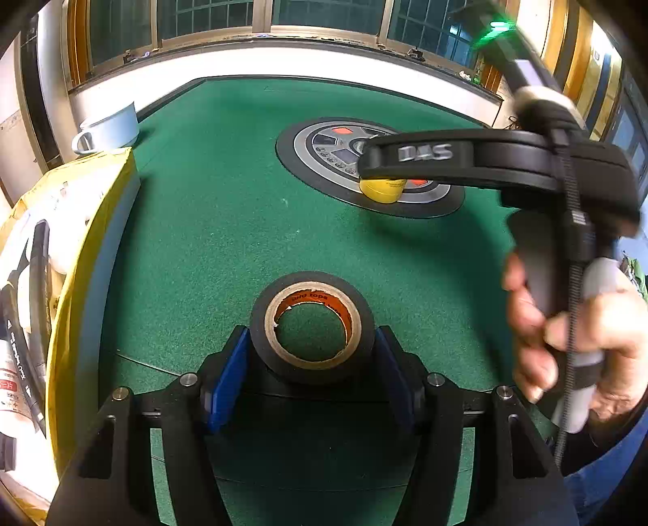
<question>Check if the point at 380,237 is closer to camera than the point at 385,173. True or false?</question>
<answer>False</answer>
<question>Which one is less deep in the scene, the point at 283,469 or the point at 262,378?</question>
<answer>point at 283,469</answer>
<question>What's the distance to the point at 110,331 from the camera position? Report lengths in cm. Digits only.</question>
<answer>11.0</answer>
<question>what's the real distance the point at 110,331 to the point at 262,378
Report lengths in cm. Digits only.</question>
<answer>9.8</answer>
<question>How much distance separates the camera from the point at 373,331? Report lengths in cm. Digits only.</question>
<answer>11.3</answer>
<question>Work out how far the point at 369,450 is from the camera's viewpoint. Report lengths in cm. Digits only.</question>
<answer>9.4</answer>
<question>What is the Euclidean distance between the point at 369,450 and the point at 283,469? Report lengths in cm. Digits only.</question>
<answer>4.2</answer>
